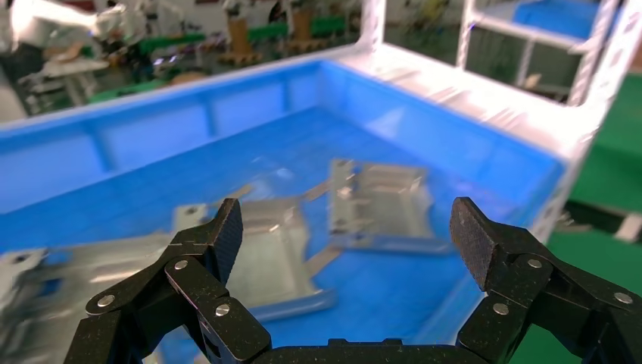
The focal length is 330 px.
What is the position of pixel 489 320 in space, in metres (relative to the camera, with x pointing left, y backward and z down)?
(-0.041, -0.080, 0.033)

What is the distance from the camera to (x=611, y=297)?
0.09 meters

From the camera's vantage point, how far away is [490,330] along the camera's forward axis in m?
0.08

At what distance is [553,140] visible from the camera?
47.7 cm

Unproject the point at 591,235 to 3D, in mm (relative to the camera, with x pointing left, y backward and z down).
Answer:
(-571, -690, 104)

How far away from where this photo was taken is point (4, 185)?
29.4cm

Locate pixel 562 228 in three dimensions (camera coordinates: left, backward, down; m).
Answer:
(-0.522, -0.709, 0.092)

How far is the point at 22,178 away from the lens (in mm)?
301

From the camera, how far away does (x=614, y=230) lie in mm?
698

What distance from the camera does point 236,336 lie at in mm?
79

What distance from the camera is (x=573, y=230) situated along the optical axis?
702 mm

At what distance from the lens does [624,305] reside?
0.288 ft
